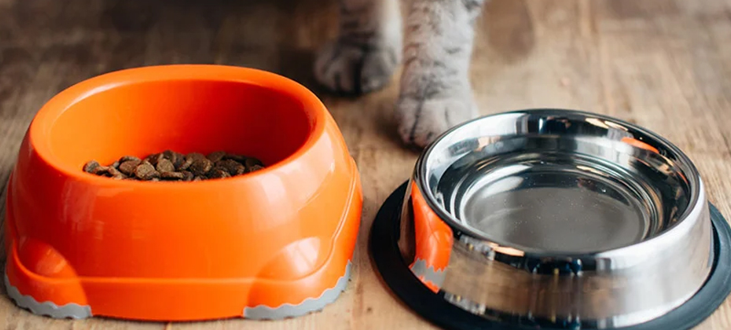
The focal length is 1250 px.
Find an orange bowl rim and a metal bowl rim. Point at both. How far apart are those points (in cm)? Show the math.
Orange bowl rim: pixel (170, 74), depth ~ 58.0 cm
Metal bowl rim: pixel (645, 131), depth ~ 57.8 cm
Gap across the image ~ 22.1 cm
Depth gap = 58.0 - 57.8 = 0.2 cm
Distance = sqrt(gap across the image**2 + depth gap**2) = sqrt(22.1**2 + 0.2**2) = 22.1 cm
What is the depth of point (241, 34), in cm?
78.1
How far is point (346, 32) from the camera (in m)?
0.719
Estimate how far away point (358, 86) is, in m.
0.699
